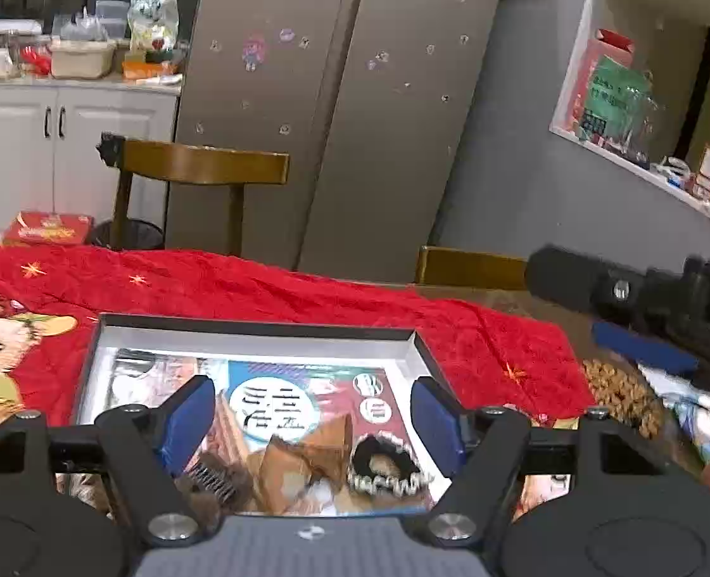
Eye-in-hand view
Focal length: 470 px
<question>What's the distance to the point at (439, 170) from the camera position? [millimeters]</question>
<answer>Its depth is about 1613 millimeters.</answer>
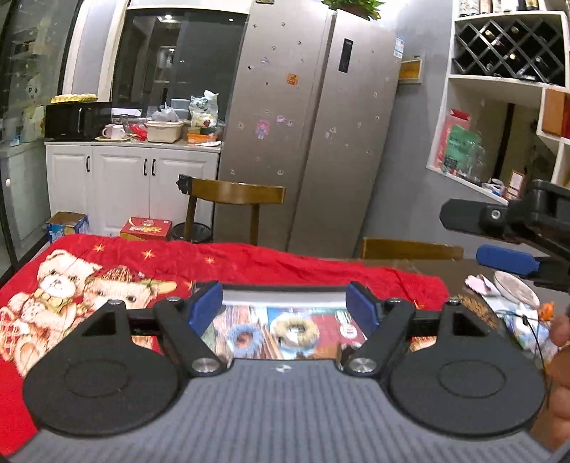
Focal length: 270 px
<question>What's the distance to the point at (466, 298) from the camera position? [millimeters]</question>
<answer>Its depth is about 591 millimeters.</answer>
